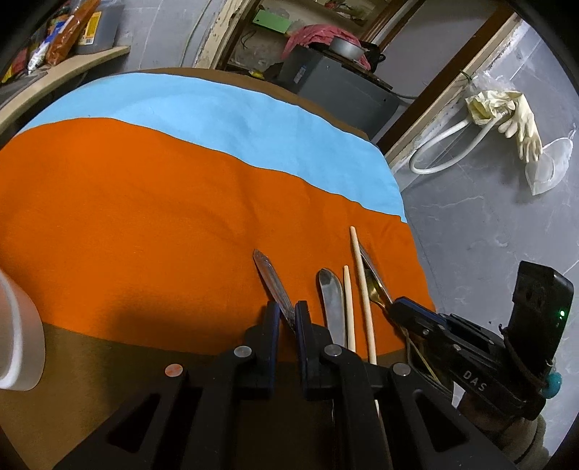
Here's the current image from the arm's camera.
Operator: I'm trying to figure out if the surface at 398,256 or the surface at 205,264 is closer to the camera. Which?
Robot: surface at 205,264
Operator: I'm trying to figure out if the surface at 313,342 or the surface at 210,194 is closer to the camera. Which?
Robot: surface at 313,342
Operator: I'm trying to figure out if the surface at 416,317 or the surface at 201,263 is closer to the camera. Which?
Robot: surface at 201,263
Operator: How much distance separates the camera from the surface at 207,211? [metres] No need to be exact.
Robot: 0.13
